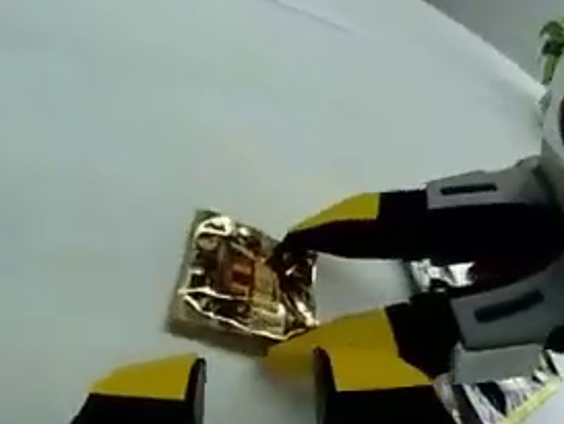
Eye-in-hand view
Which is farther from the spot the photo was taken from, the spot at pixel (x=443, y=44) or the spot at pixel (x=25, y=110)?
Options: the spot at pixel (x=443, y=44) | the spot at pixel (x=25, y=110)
the spot at pixel (x=443, y=44)
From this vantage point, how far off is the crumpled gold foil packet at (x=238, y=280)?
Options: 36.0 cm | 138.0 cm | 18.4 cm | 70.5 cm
18.4 cm
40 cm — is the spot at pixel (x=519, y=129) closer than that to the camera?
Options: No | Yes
No
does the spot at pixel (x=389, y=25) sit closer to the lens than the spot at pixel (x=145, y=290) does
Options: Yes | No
No
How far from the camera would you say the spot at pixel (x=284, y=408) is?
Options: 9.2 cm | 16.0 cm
16.0 cm
